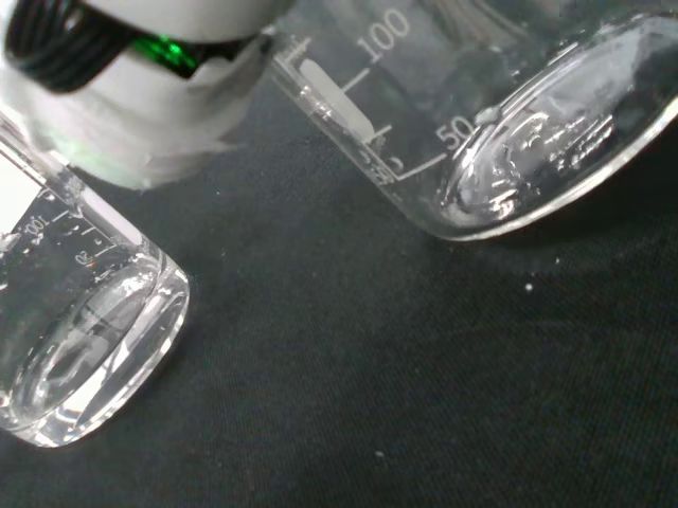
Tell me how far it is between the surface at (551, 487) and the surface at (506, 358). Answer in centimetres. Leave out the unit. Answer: 2.4
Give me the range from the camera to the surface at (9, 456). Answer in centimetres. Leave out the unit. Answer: 19.3
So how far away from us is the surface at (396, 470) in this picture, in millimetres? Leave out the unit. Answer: 104
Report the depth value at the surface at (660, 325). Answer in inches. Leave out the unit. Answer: 3.7
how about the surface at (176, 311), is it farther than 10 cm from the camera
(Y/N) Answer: Y.
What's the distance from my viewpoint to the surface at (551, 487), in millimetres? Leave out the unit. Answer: 87
